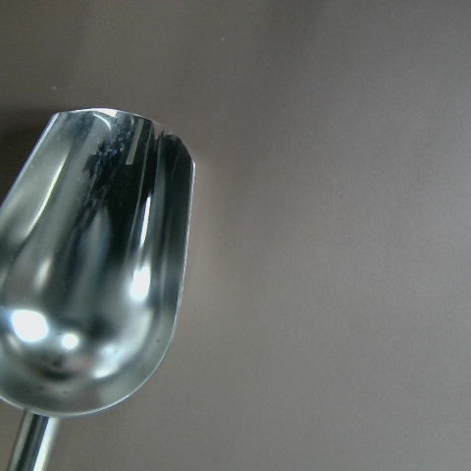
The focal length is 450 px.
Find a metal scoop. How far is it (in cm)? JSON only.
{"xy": [83, 285], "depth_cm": 22.9}
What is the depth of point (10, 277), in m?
0.216
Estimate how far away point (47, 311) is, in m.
0.225
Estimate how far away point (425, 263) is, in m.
0.268
